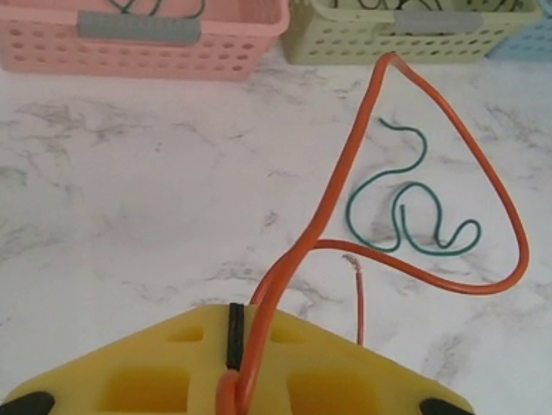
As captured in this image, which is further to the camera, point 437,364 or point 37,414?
point 437,364

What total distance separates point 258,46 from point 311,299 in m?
0.187

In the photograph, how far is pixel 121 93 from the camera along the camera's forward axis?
417mm

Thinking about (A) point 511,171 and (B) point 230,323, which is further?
(A) point 511,171

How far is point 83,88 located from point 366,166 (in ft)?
0.767

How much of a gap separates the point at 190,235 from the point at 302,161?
111mm

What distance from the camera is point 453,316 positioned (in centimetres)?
43.2

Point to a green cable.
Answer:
(405,198)

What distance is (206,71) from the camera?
16.77 inches

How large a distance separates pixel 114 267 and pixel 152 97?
5.43 inches

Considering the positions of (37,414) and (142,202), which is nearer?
(37,414)

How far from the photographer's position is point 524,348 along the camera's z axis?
1.442 ft

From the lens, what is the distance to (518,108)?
530mm

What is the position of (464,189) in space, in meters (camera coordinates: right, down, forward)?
(0.158, -0.016, 0.478)

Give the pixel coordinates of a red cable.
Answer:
(386, 64)

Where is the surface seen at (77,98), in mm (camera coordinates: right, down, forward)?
(-151, -82, 405)

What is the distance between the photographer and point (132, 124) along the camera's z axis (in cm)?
41.1

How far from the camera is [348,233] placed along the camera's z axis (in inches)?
16.97

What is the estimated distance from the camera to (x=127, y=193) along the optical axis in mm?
390
